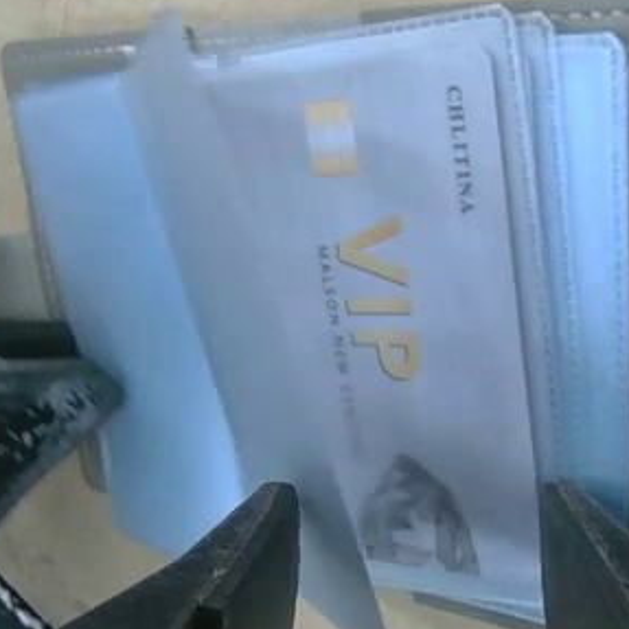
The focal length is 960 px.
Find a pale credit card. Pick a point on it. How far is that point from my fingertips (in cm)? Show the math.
Where the fingertips would meet: at (417, 501), depth ≈ 15.0 cm
Pale credit card: at (360, 136), depth ≈ 14.3 cm
Ahead = object depth - fingertip depth = 14.3 - 15.0 = -0.7 cm
Right of the fingertips ≈ -0.8 cm
Down from the fingertips ≈ -5.5 cm
Straight-line distance = √(ahead² + right² + down²) = √((-0.7)² + (-0.8)² + (-5.5)²) = 5.6 cm
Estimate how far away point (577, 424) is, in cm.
14.4
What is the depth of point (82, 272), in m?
0.191
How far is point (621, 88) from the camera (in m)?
0.126
